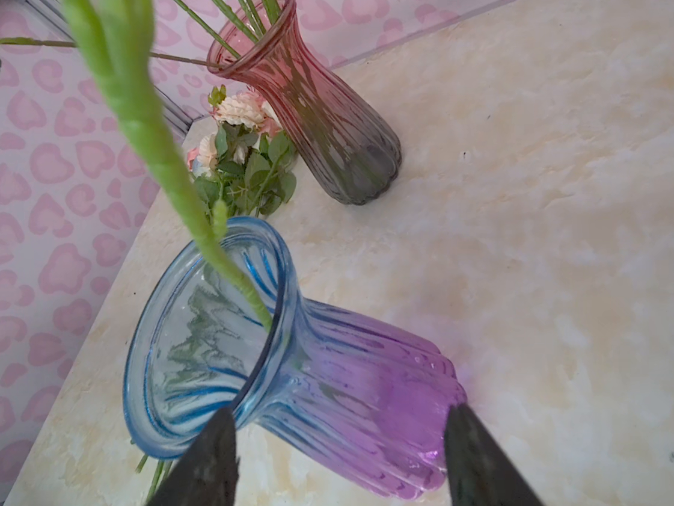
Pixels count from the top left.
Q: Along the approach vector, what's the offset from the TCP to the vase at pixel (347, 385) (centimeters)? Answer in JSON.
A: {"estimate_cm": 8.5}
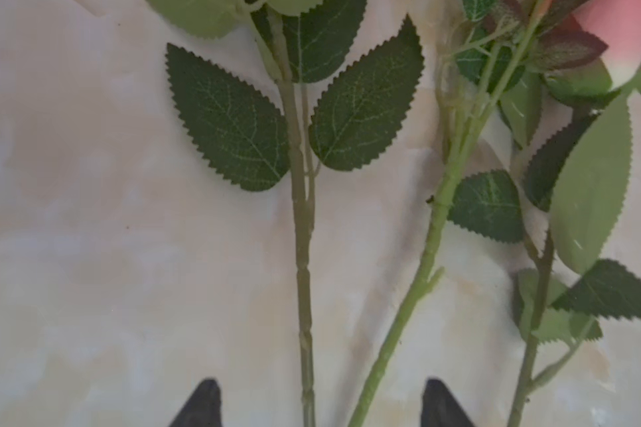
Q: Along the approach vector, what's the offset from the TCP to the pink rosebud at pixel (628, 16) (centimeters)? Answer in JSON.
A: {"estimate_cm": 12.2}
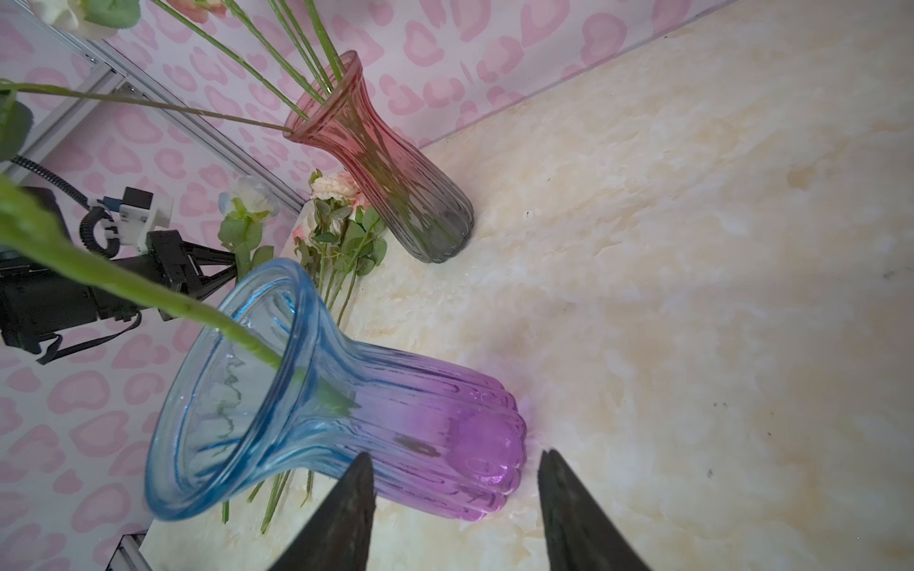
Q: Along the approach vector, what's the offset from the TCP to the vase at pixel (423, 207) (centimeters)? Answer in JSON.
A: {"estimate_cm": 30.5}
